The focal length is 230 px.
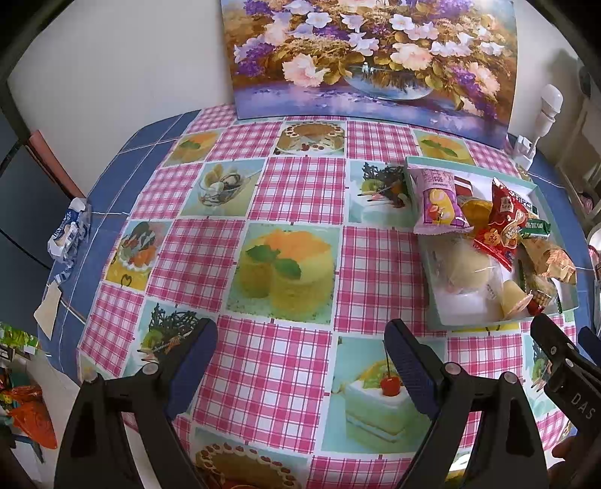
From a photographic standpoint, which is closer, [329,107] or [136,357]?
[136,357]

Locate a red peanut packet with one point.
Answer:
[503, 218]

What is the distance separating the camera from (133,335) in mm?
232

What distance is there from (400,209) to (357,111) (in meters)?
0.239

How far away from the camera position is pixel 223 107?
474 mm

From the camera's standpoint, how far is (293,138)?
1.190 ft

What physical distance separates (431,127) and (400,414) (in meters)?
0.472

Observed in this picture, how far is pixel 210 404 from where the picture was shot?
188mm

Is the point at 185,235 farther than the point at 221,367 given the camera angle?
Yes

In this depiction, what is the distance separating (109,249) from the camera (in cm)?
30.8

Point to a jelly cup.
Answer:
(515, 301)

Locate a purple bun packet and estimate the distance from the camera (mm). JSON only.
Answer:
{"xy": [438, 201], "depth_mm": 196}

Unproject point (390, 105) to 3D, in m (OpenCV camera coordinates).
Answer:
(0.172, -0.288, 0.340)

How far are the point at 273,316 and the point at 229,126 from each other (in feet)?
1.354

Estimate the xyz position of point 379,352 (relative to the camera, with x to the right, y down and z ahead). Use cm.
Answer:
(7.7, 9.0, 19.9)

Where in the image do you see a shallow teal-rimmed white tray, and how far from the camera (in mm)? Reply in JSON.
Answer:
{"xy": [425, 162], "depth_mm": 275}

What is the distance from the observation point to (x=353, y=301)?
22.6 cm

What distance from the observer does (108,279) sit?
280mm

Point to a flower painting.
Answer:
[372,56]

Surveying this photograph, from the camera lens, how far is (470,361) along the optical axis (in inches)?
6.87

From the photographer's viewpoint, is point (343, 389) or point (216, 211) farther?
point (216, 211)

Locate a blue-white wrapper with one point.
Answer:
(70, 231)

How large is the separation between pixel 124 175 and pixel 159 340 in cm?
43.9
